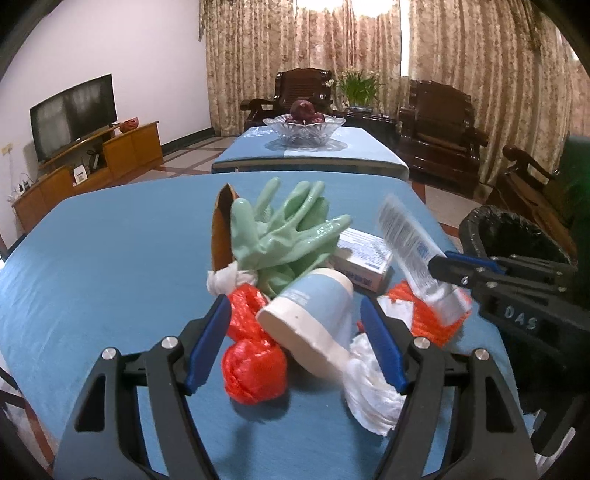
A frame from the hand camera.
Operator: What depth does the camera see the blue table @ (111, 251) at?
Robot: 29.1 cm
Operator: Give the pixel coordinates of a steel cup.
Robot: No steel cup in view
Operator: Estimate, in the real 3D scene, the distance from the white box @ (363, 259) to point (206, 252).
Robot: 19.9 cm
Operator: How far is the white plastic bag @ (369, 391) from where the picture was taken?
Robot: 11.0 cm
